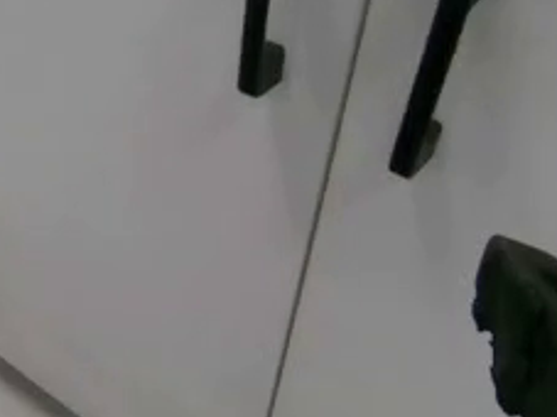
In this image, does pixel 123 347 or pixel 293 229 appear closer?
pixel 293 229

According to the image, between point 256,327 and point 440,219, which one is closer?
point 440,219

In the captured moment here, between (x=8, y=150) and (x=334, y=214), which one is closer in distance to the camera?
(x=334, y=214)

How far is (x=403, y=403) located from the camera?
0.482 m

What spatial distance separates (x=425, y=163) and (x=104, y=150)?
0.768ft

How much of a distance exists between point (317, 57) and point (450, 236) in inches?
4.06

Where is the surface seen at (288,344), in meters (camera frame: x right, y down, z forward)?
(0.004, 0.088, 0.517)

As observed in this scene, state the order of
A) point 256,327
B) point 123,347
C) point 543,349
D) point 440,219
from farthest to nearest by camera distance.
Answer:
point 123,347 → point 256,327 → point 440,219 → point 543,349

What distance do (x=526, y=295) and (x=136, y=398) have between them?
629 mm

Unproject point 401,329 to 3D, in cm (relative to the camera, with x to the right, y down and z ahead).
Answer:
(6.3, 6.7, 44.7)

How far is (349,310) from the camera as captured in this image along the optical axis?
1.516ft

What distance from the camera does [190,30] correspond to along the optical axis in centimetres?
41.4

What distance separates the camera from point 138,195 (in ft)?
1.706

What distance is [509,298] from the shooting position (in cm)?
11.8

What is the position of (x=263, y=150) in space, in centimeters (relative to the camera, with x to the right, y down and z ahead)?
(-1.1, -3.0, 43.2)

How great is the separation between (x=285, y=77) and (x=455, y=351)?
166 mm

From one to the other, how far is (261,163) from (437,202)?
9.9 centimetres

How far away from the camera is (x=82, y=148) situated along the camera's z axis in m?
0.527

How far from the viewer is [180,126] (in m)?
0.459

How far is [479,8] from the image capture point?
32.7 centimetres

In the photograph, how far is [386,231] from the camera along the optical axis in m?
0.414

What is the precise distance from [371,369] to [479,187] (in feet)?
0.507

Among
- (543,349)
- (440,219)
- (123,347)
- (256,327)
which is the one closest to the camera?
(543,349)
